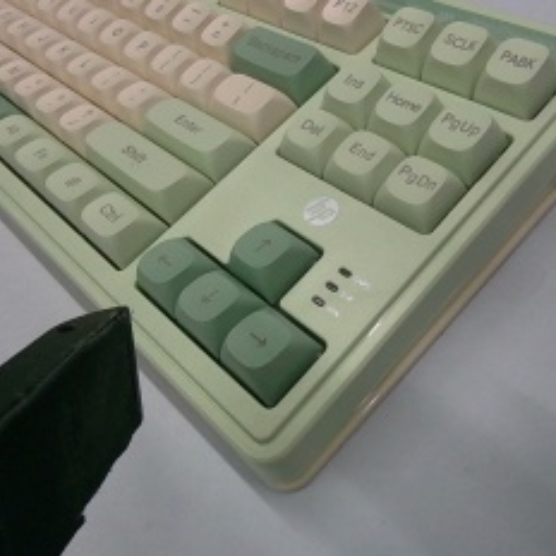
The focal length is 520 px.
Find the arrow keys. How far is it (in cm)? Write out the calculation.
Position in the image: (231, 307)
Opposite edges: (190, 333), (238, 283)
Apparent span = √((238 - 190)² + (333 - 283)²) = 69 px
True span ≈ 1.7 cm
Depth = focal length × true span / apparent span = 520 × 1.7 / 69 = 12.8 cm
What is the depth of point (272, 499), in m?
0.126
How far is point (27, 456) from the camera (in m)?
0.063
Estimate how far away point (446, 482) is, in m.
0.121
